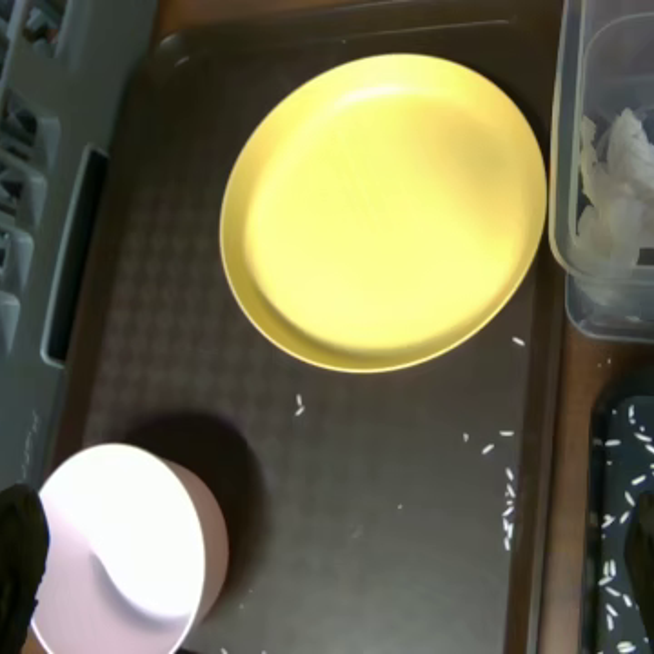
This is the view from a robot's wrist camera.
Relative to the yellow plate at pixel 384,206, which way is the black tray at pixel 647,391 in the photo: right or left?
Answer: right
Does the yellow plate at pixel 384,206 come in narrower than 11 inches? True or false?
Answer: true
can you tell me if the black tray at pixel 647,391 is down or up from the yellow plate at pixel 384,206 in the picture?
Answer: down
